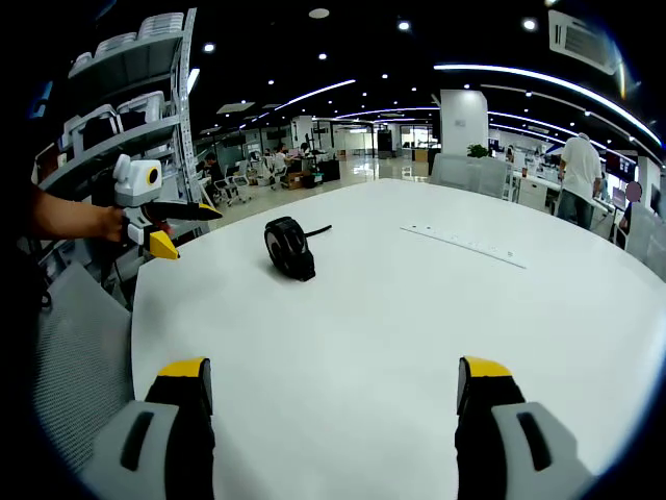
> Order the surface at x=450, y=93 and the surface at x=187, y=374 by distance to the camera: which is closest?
the surface at x=187, y=374
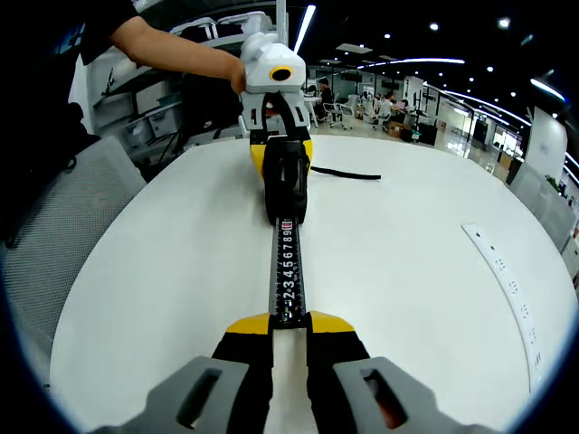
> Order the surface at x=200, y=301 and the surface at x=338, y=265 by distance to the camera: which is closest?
the surface at x=200, y=301
